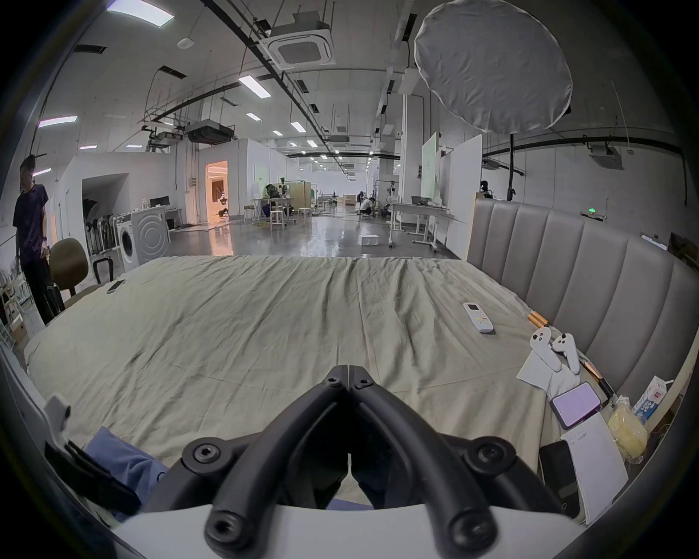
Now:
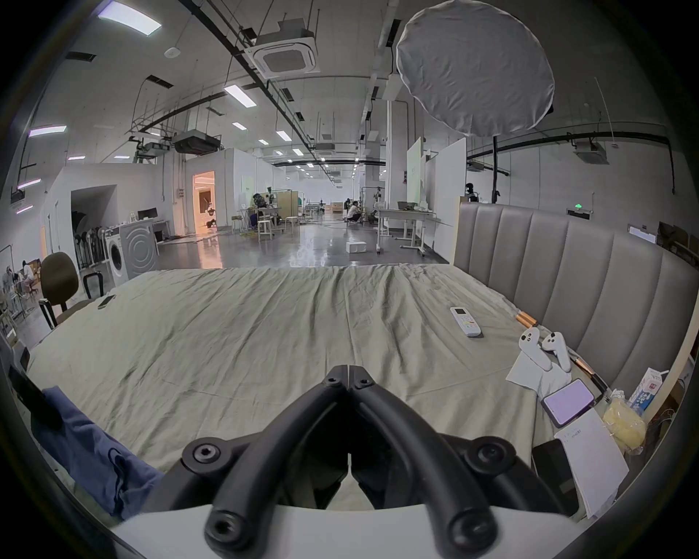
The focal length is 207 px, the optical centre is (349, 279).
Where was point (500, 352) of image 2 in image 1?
[511, 350]
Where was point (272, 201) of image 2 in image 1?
[285, 191]
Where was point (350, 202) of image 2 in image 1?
[363, 195]
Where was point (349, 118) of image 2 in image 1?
[364, 111]
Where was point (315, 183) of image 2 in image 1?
[329, 176]
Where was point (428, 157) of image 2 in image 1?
[443, 153]
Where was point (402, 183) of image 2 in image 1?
[416, 178]
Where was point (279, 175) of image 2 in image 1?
[293, 166]
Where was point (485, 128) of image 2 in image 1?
[502, 125]
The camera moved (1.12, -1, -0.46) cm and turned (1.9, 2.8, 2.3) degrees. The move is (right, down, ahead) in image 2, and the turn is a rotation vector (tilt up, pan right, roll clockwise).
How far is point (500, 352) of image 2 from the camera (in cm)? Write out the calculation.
Match in image 1: (511, 350)
Lens distortion: too large to triangulate
Estimated depth ≈ 39.4 cm
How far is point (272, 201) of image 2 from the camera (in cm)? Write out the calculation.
Match in image 1: (285, 191)
Lens distortion: too large to triangulate
Estimated depth ≈ 629.2 cm
